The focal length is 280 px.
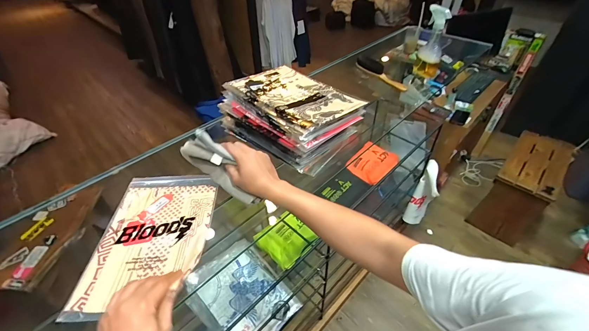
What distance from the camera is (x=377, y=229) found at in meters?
0.462

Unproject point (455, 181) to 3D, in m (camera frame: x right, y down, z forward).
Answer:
(1.182, 0.115, 2.023)

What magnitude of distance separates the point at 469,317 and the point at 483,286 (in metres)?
0.038

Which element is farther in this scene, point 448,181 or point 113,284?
point 448,181

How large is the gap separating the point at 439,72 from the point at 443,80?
0.199 feet

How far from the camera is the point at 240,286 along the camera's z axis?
3.287 ft

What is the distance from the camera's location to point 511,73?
1.713 m

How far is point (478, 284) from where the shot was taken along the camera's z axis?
28.1 centimetres

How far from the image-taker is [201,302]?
37.82 inches

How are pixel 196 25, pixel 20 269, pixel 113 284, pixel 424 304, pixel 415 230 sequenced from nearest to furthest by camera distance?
pixel 424 304 < pixel 113 284 < pixel 20 269 < pixel 415 230 < pixel 196 25

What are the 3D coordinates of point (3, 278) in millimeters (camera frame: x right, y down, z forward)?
(-1252, 487, 1183)

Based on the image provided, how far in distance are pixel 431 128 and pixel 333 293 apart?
1.021m

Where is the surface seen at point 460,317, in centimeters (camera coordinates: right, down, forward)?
(17.6, 16.1, 29.2)

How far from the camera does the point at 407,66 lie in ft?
4.808

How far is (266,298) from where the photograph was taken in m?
0.972

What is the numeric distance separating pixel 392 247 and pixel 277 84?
490mm

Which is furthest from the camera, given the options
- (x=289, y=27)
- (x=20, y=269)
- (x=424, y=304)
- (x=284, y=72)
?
(x=289, y=27)

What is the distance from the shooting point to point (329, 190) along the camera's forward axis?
4.294 ft

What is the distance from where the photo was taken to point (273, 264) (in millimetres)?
1127

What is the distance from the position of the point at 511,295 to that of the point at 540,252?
1.973 m

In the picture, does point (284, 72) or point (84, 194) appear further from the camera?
point (84, 194)

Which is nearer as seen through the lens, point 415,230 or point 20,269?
point 20,269

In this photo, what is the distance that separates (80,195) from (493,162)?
2.758 metres
